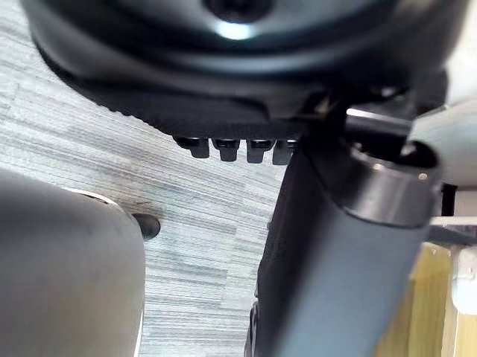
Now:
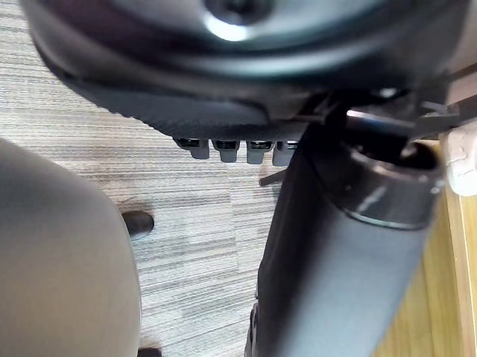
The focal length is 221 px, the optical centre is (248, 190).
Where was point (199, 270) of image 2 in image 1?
[182, 293]
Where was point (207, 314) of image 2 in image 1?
[174, 341]
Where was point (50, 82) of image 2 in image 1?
hidden
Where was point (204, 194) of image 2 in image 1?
[213, 220]
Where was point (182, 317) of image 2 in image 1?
[149, 337]
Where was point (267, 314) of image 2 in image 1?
on the gripper
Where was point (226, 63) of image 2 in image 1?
moved
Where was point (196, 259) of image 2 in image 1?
[183, 281]
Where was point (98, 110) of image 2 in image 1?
hidden
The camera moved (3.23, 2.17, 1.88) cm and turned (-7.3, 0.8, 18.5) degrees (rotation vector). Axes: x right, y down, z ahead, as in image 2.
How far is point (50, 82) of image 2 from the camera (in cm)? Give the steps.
Match in image 1: hidden, so can't triangulate
Estimated depth: about 46.4 cm
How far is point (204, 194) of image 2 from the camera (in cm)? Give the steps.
Match in image 1: (213, 220)
Lens distortion: small
Without the rotation = (213, 220) rotated by (7.3, -0.8, -18.5) degrees = (217, 202)
Shift in x = 217 - 204 = 13 px
Pixels from centre = 217 - 248 = -31 px
Depth = (focal length * move right - pixels from centre * move ahead) / shift = (221 * 3.23 - (-31) * 1.88) / 13 = (713.83 - (-58.28)) / 13 = 772.11 / 13 = 59.4 cm
